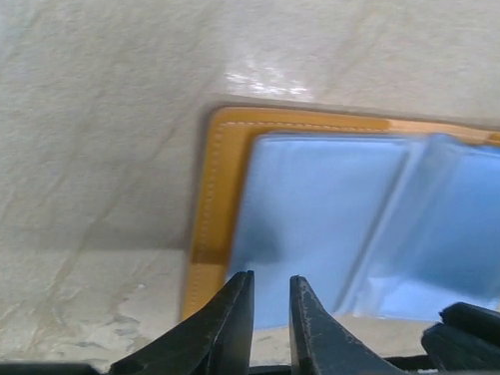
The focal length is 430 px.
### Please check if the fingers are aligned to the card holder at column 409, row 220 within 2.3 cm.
no

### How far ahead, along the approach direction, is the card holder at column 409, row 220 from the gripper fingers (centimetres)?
2.9 cm

